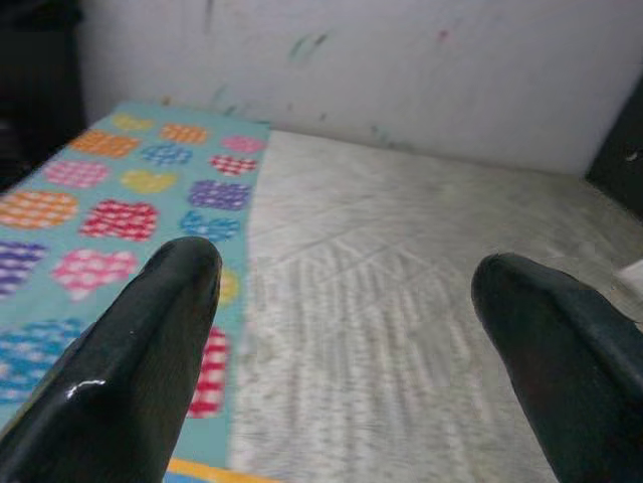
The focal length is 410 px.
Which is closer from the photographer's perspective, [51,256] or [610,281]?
[51,256]

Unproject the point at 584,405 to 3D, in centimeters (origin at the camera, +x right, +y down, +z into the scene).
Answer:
(4.2, 2.6, 6.6)

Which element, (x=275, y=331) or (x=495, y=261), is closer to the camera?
(x=495, y=261)

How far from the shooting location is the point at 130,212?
83.1 centimetres

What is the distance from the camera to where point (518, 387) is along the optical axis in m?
0.086

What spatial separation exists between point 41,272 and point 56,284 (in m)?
0.041

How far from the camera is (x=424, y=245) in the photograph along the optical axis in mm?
952

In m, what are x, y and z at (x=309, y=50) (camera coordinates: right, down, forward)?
(-0.056, -0.627, 1.335)

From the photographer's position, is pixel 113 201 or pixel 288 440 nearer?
pixel 288 440

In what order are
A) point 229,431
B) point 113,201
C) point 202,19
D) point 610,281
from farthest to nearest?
point 202,19 > point 610,281 > point 113,201 > point 229,431

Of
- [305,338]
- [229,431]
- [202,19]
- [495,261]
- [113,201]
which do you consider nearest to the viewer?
[495,261]

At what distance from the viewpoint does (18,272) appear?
640 mm

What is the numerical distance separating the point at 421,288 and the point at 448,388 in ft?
0.768

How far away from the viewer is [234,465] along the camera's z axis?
46.3 cm

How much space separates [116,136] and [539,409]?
123.8 centimetres

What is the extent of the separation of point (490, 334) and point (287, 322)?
58.9 cm

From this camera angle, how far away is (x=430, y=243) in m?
0.966

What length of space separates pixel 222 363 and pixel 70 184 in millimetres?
583

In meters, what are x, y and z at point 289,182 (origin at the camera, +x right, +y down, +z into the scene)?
(-0.100, -0.161, 1.103)

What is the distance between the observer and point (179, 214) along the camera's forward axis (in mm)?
860

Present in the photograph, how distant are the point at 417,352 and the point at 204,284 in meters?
0.622

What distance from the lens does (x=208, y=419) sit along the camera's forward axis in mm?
500

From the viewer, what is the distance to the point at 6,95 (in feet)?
3.278
